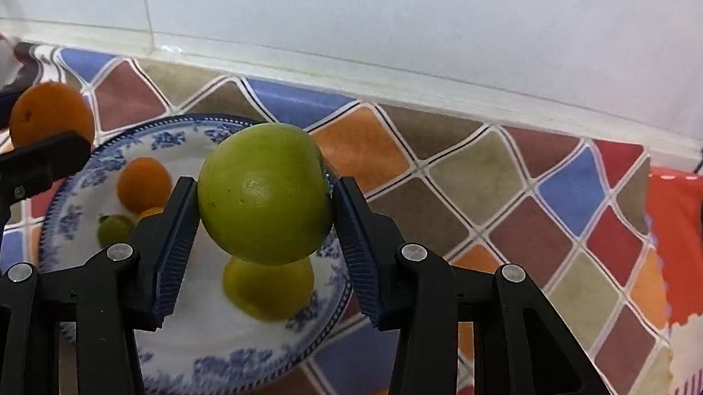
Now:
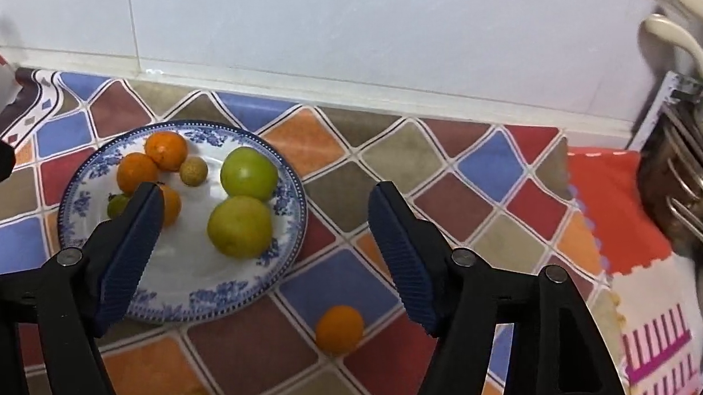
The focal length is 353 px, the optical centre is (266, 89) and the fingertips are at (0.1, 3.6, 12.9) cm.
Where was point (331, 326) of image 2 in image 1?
out of view
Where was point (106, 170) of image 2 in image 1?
[103, 178]
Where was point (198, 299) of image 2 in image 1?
[205, 369]
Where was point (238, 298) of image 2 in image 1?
[258, 373]
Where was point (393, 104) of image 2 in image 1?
[472, 106]
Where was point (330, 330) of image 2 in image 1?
out of view
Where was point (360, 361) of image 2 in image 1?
out of view
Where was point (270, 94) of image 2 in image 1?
[317, 84]
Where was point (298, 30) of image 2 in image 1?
[357, 2]
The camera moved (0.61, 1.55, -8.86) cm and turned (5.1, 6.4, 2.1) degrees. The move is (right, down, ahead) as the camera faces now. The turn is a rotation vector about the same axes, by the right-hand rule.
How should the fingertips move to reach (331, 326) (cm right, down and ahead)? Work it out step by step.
Same point in image 1: out of view, so can't triangulate
Depth ~ 18.8 cm
Right of the camera ~ 4.2 cm
Down from the camera ~ 15.3 cm
Offset = (right, down, depth) - fingertips = (4.2, 15.3, 18.8) - (0.1, 3.6, 12.9) = (4.1, 11.7, 5.9) cm
Between the fingers? no
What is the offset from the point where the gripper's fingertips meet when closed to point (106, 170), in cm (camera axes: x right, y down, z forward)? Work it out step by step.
Same point in image 1: (103, 178)
Lens distortion: large, but it has little effect on this depth
Corrected for the turn = (103, 178) rotated by (-5.1, -6.4, -2.1) degrees = (51, 226)
Parallax in y = 226 - 170 = 56 px
Pixels from centre = 226 - 89 = 137 px
Depth = (focal length * move down - pixels from centre * move ahead) / parallax = (353 * 1.55 - 137 * (-8.86)) / 56 = (547.15 - (-1213.82)) / 56 = 1760.97 / 56 = 31.4 cm
Right of the camera ~ -15.7 cm
Down from the camera ~ 8.0 cm
Offset = (right, down, depth) - fingertips = (-15.7, 8.0, 31.4) - (0.1, 3.6, 12.9) = (-15.8, 4.4, 18.5) cm
Between the fingers? no
